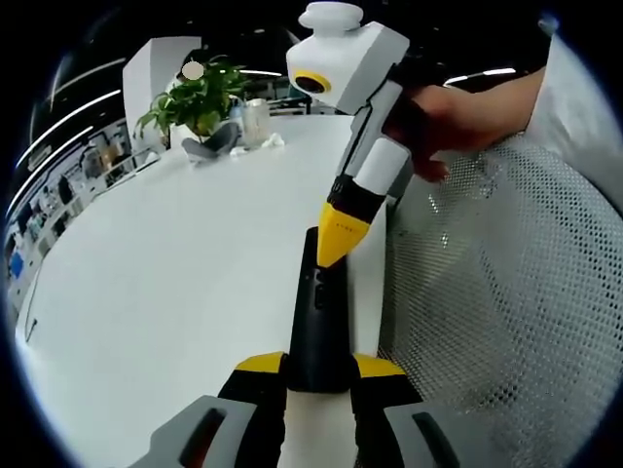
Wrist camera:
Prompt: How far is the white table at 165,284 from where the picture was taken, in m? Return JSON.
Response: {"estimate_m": 0.165}

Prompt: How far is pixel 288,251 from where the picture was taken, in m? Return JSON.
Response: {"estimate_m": 0.200}

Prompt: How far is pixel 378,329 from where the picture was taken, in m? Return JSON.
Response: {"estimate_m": 0.139}

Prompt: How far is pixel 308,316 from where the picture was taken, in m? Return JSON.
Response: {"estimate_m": 0.131}

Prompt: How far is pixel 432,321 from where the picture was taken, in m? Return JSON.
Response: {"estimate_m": 0.133}

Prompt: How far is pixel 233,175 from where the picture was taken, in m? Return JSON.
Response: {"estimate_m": 0.361}

